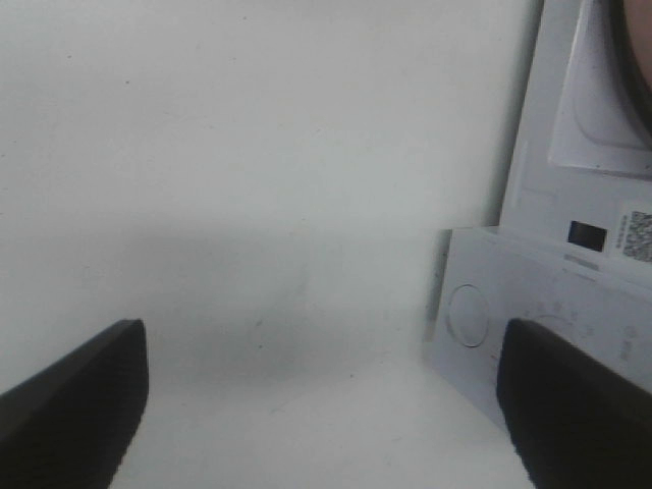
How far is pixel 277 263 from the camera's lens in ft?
0.976

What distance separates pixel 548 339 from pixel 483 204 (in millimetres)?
242

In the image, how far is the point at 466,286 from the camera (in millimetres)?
307

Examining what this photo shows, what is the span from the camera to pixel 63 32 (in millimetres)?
235

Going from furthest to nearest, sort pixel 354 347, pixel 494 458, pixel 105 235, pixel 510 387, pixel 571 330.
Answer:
pixel 494 458
pixel 354 347
pixel 105 235
pixel 571 330
pixel 510 387

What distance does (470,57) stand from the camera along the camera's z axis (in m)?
0.312

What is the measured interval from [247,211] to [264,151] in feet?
0.114

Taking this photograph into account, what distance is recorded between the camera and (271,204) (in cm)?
28.8

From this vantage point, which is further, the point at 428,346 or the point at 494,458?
the point at 494,458

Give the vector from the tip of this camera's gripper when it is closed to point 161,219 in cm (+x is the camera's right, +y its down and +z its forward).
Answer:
(-8.6, -3.4, 14.8)

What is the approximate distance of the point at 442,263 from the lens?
34.0 cm

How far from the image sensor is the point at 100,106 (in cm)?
24.7

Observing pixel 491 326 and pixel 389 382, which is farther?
pixel 389 382

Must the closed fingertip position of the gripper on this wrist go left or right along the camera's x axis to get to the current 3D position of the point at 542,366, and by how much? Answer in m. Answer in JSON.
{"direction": "right", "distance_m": 0.043}

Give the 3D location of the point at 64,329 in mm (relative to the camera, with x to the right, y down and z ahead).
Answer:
(-134, 53, 263)

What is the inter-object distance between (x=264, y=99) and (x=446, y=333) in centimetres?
18.3

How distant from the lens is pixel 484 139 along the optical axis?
1.076 ft

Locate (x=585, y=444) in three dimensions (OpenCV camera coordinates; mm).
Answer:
(45, 38, 88)

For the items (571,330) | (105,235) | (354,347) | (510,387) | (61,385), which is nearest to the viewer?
(61,385)

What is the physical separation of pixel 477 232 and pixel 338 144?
0.098 metres

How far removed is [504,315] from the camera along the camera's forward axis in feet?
0.907

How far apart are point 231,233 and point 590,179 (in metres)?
0.183

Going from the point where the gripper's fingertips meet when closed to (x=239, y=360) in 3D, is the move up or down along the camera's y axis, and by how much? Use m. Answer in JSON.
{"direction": "down", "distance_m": 0.049}

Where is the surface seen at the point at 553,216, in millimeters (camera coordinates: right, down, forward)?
(116, -4, 260)

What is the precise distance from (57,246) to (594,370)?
24.2 cm

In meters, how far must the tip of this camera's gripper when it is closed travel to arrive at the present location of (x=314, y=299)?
0.192

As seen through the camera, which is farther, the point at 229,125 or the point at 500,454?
the point at 500,454
